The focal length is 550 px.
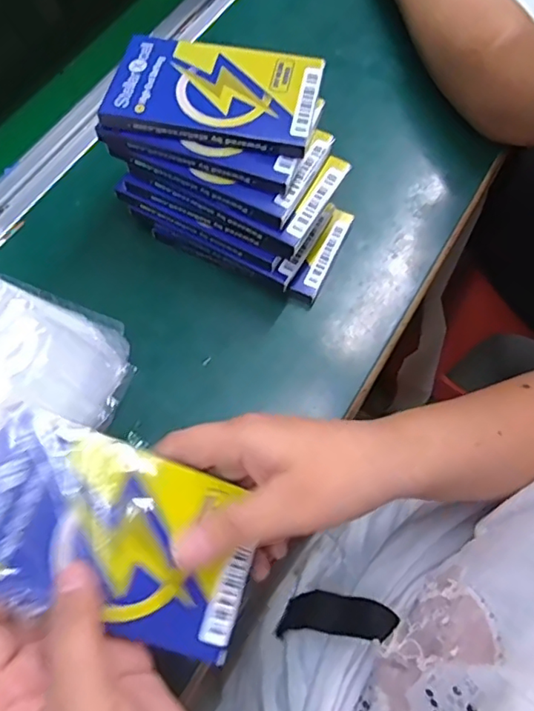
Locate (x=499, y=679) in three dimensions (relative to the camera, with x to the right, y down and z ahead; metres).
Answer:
(0.083, 0.115, 0.208)

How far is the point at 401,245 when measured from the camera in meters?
0.421

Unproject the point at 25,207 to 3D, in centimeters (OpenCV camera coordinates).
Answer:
(-19.9, -12.2, 44.1)

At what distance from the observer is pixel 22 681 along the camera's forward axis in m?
0.229

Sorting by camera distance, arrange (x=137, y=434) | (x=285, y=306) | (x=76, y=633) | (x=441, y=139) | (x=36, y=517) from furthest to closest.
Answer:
(x=441, y=139)
(x=285, y=306)
(x=137, y=434)
(x=36, y=517)
(x=76, y=633)

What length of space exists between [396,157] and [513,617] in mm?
347

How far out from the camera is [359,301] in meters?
0.408

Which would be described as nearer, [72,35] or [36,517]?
[36,517]

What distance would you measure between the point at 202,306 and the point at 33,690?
247mm

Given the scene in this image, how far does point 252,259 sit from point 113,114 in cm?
13.0

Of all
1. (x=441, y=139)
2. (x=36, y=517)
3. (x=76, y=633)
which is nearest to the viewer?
(x=76, y=633)

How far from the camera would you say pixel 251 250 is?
1.240ft

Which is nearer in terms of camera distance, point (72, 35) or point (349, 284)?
point (349, 284)

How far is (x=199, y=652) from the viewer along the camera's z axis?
10.13 inches

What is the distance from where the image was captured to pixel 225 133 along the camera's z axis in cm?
33.5

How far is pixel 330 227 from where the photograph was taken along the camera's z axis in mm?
412

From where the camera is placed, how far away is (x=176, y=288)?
1.331 feet

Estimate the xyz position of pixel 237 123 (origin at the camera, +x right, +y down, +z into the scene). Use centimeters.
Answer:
(-1.8, -14.5, 33.5)

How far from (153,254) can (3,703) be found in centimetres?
29.1

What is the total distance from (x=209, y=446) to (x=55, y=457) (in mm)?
72

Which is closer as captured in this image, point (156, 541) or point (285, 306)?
point (156, 541)

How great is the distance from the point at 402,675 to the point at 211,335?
9.07 inches

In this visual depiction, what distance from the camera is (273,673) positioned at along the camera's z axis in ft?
1.222
